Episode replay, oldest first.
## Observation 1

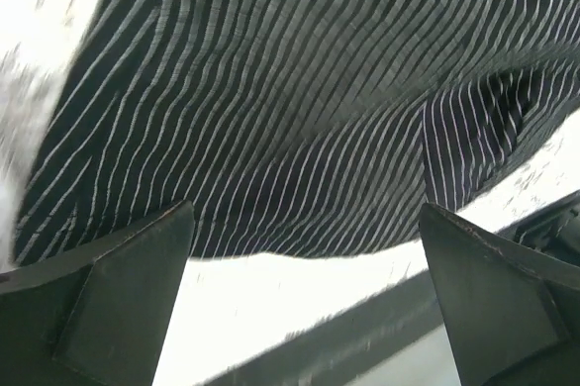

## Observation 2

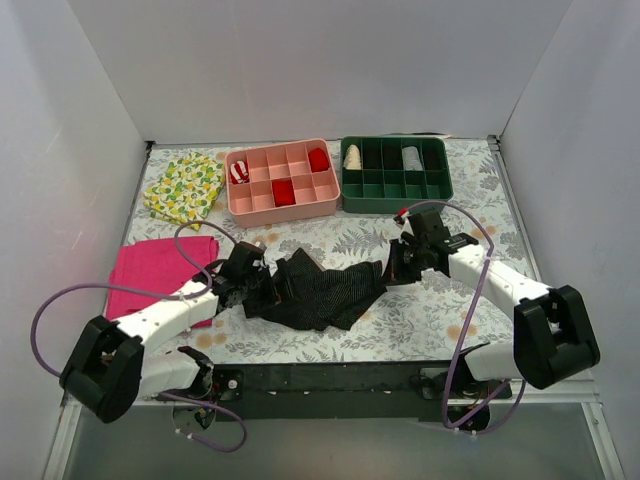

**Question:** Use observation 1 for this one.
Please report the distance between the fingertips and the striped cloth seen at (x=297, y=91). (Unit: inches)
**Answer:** approx. 1.8 inches

